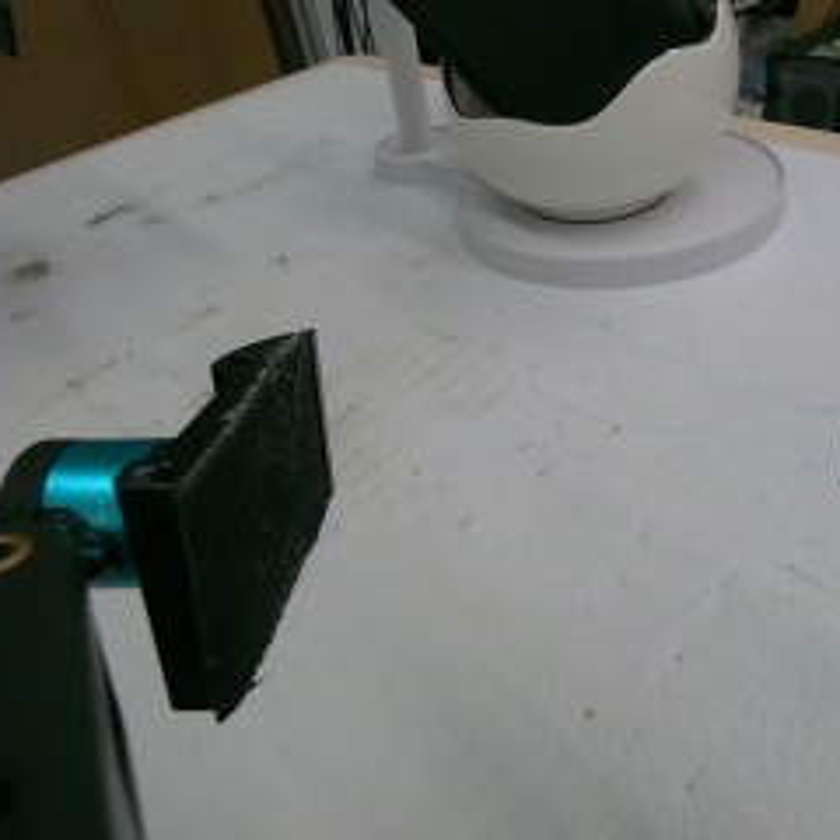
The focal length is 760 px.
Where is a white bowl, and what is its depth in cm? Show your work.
Pixel: (593, 169)
Endpoints: (469, 167), (735, 89)
Size in pixels = sqrt((735 - 469)**2 + (167 - 89)**2) = 277 px
Actual size ~ 12.0 cm
Depth = focal length * actual size / size in pixels = 760 * 12.0 / 277 = 32.9 cm
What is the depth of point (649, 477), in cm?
24.5
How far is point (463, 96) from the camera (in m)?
0.341
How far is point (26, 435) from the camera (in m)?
0.308
